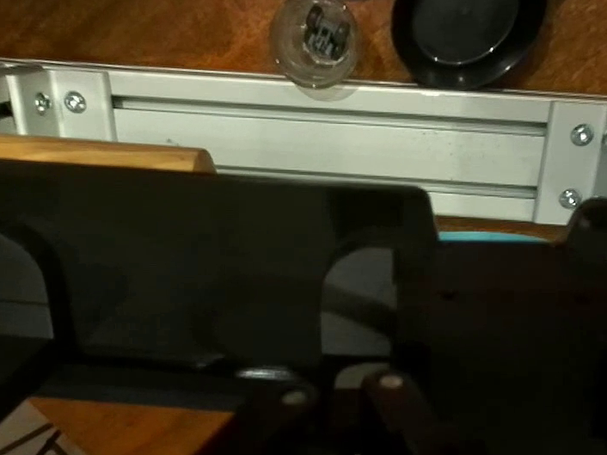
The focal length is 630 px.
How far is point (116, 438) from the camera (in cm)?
55.2
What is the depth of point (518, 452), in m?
0.15
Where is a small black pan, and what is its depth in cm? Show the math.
Position in the image: (466, 14)
Edge pixels: (391, 30), (538, 30)
Span in the image = 538 - 391 = 147 px
Real span ~ 8.7 cm
Distance from the camera = focal length * real span / span in the image = 630 * 8.7 / 147 = 37.3 cm
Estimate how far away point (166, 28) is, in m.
0.41
